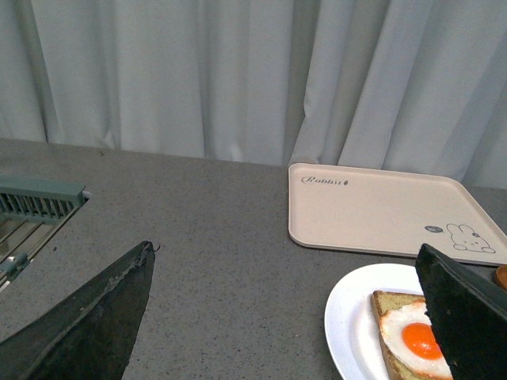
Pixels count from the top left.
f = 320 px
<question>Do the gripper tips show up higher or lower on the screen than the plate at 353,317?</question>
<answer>higher</answer>
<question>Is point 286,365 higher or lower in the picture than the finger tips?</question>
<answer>lower</answer>
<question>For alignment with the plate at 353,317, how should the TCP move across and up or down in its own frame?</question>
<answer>right by 4.4 inches; down by 10.1 inches</answer>
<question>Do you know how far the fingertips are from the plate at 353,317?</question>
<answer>13.0 inches</answer>
